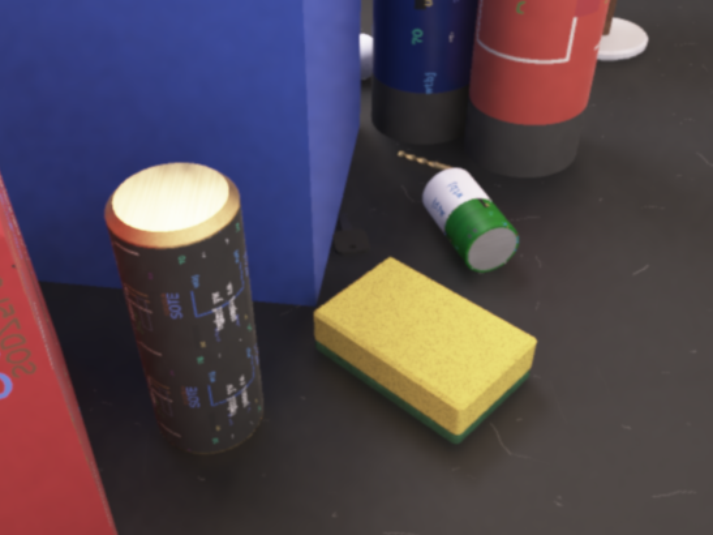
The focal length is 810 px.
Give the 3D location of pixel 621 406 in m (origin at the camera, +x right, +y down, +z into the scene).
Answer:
(0.128, 0.068, 0.405)

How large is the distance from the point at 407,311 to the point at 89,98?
0.190m

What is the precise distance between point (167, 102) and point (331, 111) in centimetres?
10.6

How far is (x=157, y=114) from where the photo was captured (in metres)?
0.387

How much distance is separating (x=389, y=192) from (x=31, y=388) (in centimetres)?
33.7

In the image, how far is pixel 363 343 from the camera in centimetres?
39.8

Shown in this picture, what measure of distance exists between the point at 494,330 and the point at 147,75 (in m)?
0.207

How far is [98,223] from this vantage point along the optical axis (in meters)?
0.437

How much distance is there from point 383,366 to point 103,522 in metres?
0.155

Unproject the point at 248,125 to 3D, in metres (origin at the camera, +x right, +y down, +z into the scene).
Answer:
(-0.052, -0.068, 0.385)

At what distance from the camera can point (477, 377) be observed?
38.1 centimetres

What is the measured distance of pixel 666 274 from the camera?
47.8 centimetres

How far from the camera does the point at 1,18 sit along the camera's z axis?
36.3 cm

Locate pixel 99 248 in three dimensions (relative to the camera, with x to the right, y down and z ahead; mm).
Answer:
(-146, -11, 449)

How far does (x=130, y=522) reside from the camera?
0.350 metres

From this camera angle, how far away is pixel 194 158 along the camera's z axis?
1.316 feet

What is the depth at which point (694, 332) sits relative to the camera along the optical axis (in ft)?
1.455
